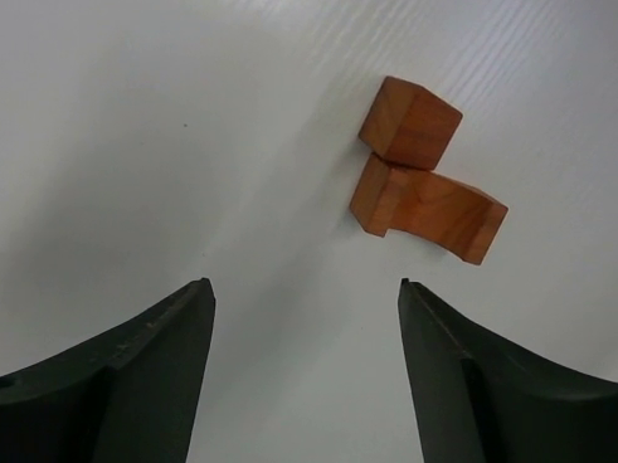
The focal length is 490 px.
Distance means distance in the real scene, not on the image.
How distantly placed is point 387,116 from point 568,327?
0.586ft

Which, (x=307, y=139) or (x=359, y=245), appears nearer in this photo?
(x=307, y=139)

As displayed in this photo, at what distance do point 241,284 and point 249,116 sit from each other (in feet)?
0.262

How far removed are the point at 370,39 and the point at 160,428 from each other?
166 millimetres

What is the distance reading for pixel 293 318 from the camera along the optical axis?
25.0 centimetres

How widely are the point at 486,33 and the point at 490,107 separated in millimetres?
32

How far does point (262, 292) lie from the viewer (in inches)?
9.50

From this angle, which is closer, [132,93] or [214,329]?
[132,93]

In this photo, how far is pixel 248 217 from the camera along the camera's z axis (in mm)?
225

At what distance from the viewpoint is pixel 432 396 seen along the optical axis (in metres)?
0.109

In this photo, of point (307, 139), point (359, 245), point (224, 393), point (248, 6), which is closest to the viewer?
point (248, 6)

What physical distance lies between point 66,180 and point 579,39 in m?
0.233

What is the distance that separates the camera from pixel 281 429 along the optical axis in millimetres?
276

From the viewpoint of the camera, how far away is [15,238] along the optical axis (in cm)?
21.4

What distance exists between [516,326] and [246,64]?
0.201m

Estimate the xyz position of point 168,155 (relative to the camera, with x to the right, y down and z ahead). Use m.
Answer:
(-0.059, -0.032, 0.210)

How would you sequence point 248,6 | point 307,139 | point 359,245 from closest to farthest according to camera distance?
point 248,6, point 307,139, point 359,245

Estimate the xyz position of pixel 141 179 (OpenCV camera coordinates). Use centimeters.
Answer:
(-7.1, -2.2, 21.2)

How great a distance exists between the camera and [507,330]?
274 millimetres

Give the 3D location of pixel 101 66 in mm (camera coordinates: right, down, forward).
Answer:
(-81, -64, 193)

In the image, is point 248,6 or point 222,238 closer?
point 248,6

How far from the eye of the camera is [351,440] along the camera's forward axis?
0.287 meters

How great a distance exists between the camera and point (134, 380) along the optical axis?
93mm
